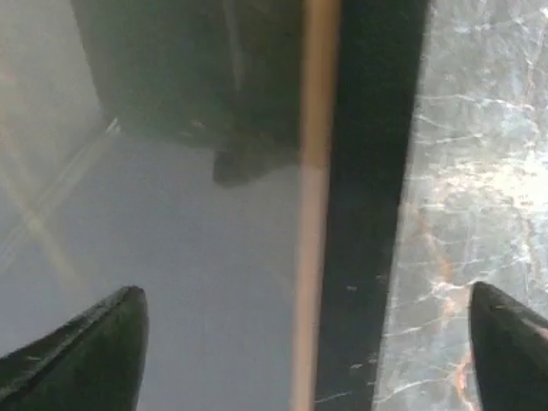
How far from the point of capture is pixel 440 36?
0.704 ft

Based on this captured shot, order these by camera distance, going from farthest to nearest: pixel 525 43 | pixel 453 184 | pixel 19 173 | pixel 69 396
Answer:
pixel 19 173
pixel 453 184
pixel 525 43
pixel 69 396

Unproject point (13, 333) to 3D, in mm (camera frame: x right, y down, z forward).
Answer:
(-115, 57, 280)

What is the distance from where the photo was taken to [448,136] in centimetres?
22.6

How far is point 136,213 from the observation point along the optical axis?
251mm

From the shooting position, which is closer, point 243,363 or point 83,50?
point 83,50

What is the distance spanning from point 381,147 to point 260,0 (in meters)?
0.068

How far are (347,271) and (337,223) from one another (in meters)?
0.021

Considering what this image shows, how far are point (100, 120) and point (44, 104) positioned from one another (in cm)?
2.2

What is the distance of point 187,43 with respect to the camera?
0.225 m

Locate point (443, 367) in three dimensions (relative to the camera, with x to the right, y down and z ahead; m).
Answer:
(0.073, 0.069, 0.259)

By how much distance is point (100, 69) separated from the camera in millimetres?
232

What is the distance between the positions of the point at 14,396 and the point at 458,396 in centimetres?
21.9

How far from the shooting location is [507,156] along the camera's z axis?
225mm

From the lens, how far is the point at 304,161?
0.775ft

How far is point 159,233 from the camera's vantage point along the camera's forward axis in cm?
25.3

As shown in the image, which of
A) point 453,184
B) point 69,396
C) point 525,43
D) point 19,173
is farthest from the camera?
point 19,173

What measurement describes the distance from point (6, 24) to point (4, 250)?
0.092m

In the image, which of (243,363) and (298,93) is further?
(243,363)

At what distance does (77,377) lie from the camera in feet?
0.310

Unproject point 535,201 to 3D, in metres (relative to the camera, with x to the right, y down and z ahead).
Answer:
(0.100, -0.001, 0.229)

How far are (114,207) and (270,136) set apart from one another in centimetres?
7.0

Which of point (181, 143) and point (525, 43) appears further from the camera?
point (181, 143)
